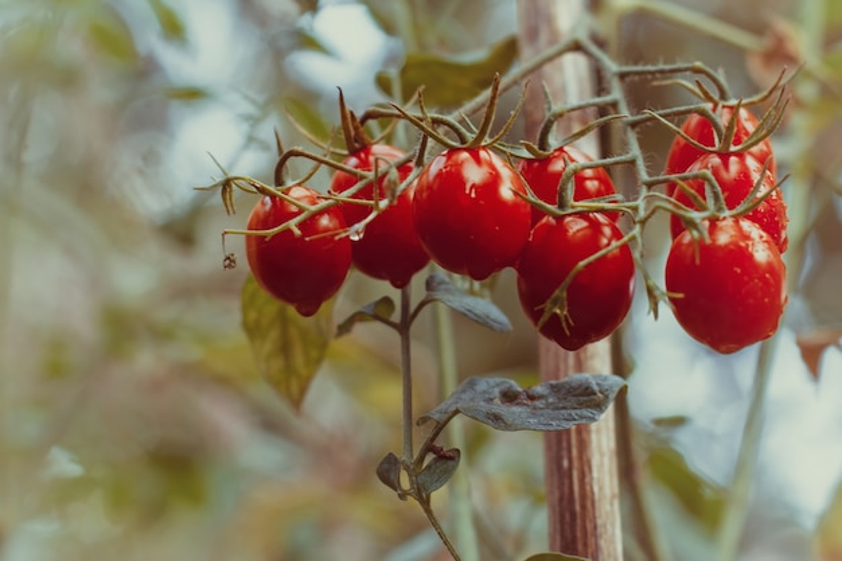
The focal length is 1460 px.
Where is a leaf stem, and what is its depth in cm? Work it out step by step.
Location: (406, 374)
Endpoints: (405, 287), (408, 466)
Size in the image = √((408 − 405)² + (466 − 287)²) = 179 px
Actual size ≈ 4.6 cm
Distance = focal length × actual size / size in the image = 1460 × 4.6 / 179 = 37.5 cm
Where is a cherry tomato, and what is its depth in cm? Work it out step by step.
Location: (389, 225)
Endpoints: (366, 147), (398, 287)
Size in the image = √((398 − 366)² + (287 − 147)²) = 144 px
Actual size ≈ 3.7 cm
Distance = focal length × actual size / size in the image = 1460 × 3.7 / 144 = 37.5 cm
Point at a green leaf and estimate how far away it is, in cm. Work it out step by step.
Location: (531, 401)
Endpoints: (418, 420), (615, 396)
Size in the image = √((615 − 418)² + (420 − 396)²) = 198 px
Actual size ≈ 4.8 cm
Distance = focal length × actual size / size in the image = 1460 × 4.8 / 198 = 35.4 cm
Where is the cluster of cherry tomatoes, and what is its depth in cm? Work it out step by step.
Location: (541, 244)
Endpoints: (250, 228), (783, 244)
Size in the image = √((783 − 250)² + (244 − 228)²) = 533 px
Actual size ≈ 12.6 cm
Distance = focal length × actual size / size in the image = 1460 × 12.6 / 533 = 34.5 cm
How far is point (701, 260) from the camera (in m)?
0.335
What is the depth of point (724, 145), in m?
0.349
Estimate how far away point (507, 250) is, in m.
0.346
